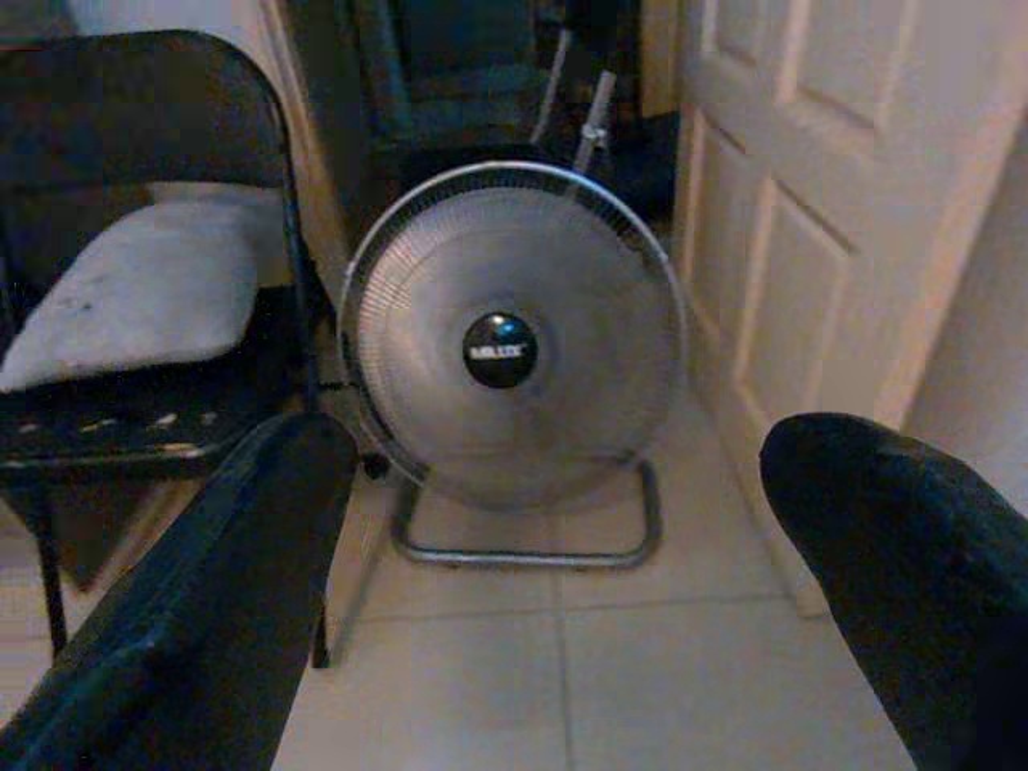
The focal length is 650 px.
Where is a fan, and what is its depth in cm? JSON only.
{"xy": [509, 328], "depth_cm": 76.4}
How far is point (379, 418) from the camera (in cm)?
85.2
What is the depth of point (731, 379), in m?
0.99
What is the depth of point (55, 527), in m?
0.85
